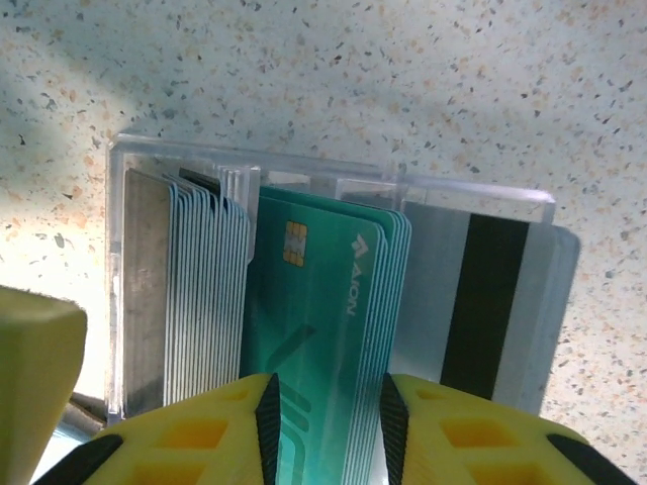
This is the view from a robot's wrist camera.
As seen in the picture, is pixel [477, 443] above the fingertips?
no

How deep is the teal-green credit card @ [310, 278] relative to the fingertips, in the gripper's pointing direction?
14 millimetres

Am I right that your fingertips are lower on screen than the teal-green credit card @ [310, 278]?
yes

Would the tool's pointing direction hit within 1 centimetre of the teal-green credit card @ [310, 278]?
no

